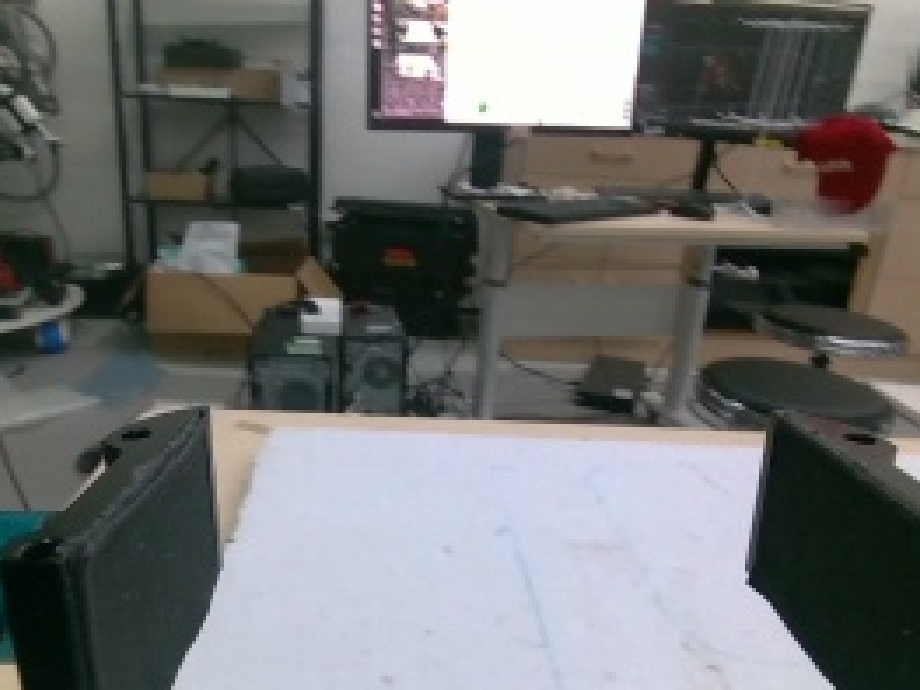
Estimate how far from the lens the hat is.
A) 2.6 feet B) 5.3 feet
B
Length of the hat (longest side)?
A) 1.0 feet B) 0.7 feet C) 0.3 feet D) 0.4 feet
B
